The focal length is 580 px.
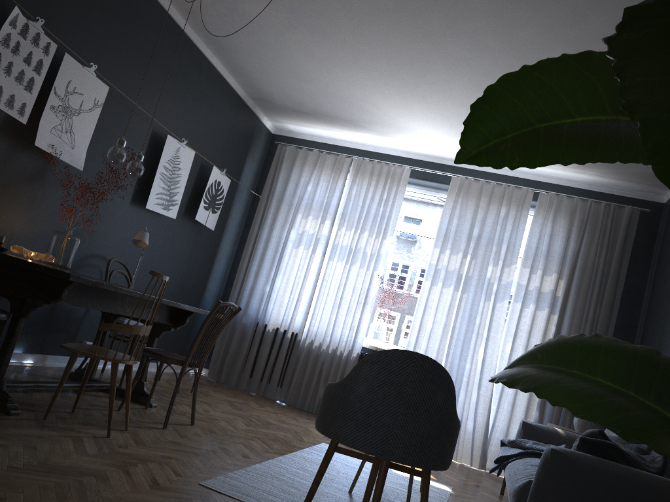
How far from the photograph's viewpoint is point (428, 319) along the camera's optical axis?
583 cm

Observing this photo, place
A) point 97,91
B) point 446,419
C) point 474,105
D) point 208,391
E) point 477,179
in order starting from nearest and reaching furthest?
point 474,105, point 446,419, point 97,91, point 208,391, point 477,179

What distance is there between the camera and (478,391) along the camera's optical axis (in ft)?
18.1

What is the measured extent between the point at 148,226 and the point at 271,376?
6.90ft

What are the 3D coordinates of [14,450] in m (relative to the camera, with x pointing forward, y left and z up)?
(2.30, 1.27, -0.75)

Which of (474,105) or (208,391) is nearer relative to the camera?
(474,105)

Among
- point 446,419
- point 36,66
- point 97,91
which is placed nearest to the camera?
point 446,419

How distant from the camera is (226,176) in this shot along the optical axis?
235 inches

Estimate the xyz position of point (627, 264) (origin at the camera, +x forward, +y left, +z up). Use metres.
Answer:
(5.51, -2.77, -0.04)

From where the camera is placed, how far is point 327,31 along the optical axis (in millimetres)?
4422

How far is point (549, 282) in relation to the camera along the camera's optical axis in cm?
560

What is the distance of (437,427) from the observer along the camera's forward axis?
2.43 m

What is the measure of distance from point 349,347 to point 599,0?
12.7 feet

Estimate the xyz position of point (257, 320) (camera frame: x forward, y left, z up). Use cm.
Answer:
(637, 85, -66)

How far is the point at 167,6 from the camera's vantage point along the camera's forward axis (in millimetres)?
4682

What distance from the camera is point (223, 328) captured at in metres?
3.75

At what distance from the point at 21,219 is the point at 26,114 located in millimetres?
700

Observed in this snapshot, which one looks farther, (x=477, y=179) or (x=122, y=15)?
(x=477, y=179)

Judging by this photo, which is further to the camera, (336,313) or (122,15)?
(336,313)

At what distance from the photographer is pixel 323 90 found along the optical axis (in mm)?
5488

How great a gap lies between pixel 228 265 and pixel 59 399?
11.2ft

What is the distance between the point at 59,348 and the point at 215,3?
292 cm

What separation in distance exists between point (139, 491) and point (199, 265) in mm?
4005
